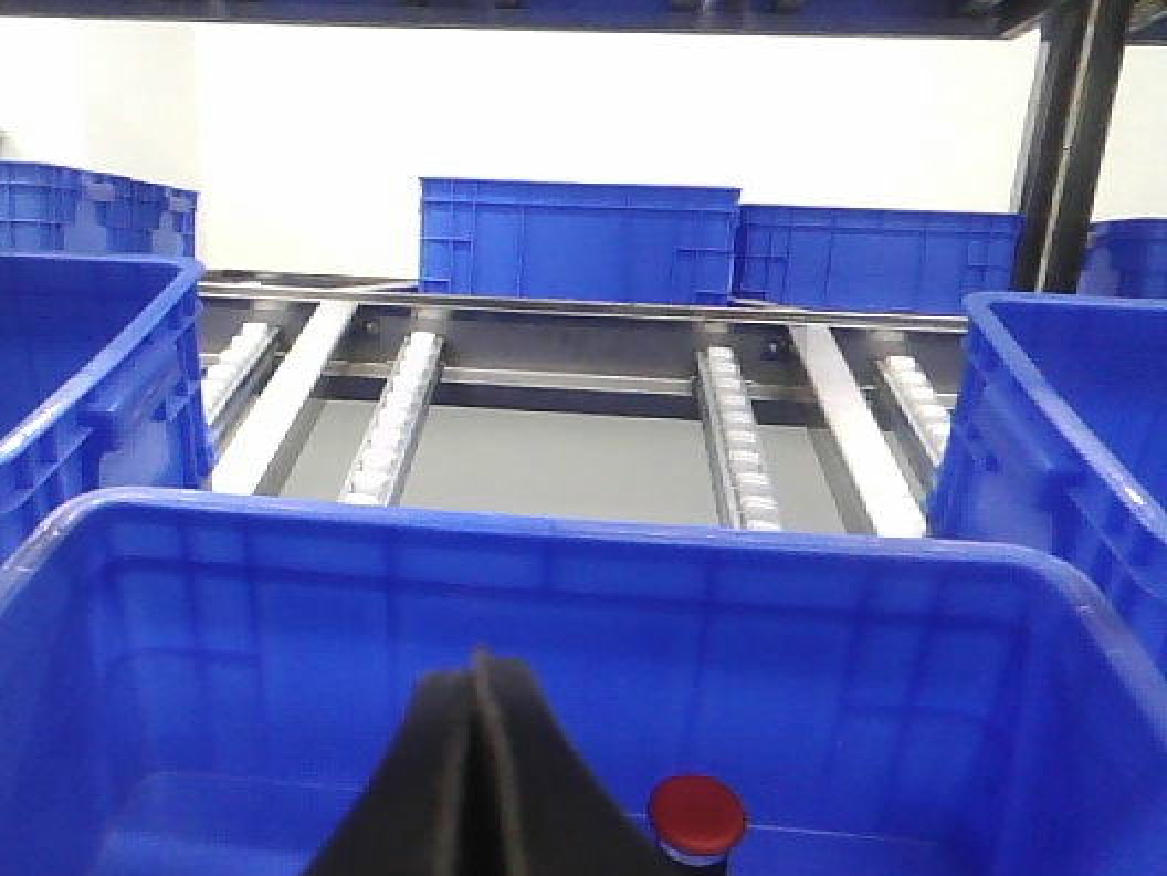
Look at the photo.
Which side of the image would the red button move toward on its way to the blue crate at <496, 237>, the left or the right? left
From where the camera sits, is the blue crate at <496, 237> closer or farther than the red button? farther
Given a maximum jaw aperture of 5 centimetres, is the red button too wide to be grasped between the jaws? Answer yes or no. no
